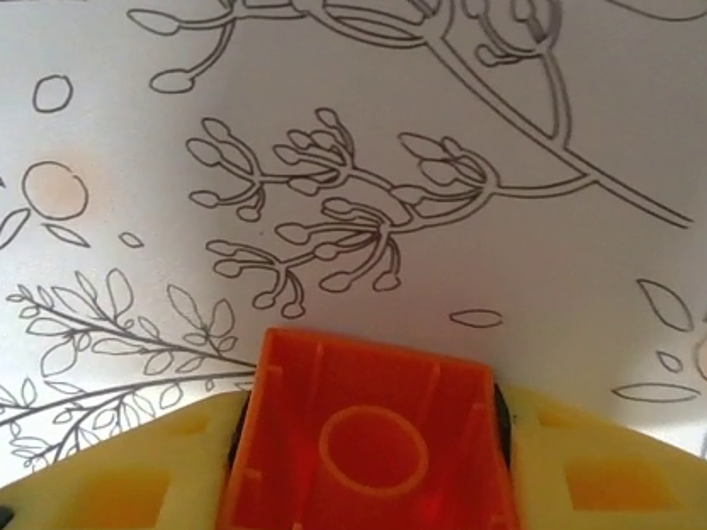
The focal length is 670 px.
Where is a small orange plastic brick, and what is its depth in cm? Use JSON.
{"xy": [367, 476], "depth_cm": 8.7}
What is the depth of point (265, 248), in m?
0.09
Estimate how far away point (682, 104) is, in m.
0.07
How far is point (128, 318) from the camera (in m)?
0.10
